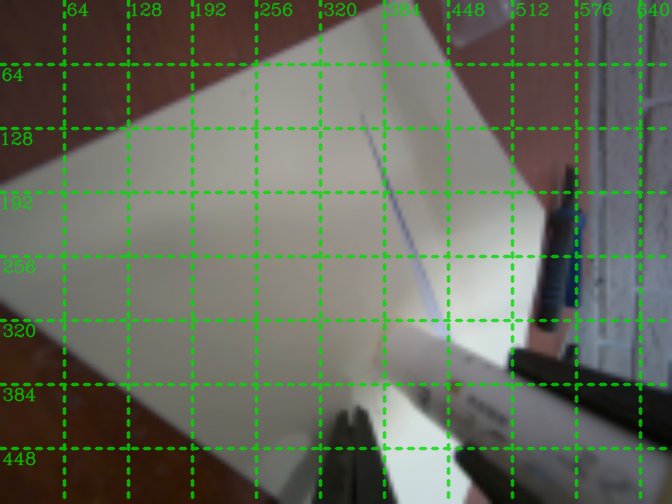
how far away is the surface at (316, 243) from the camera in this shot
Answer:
about 85mm
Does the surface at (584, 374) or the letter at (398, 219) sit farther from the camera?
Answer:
the letter at (398, 219)
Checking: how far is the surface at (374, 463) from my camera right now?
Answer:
about 68mm
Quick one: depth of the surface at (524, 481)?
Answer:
about 58mm
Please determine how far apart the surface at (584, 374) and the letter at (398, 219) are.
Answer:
about 70mm
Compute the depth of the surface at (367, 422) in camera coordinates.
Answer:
about 84mm
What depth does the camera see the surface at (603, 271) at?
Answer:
about 472mm
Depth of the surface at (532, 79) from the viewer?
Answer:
about 214mm
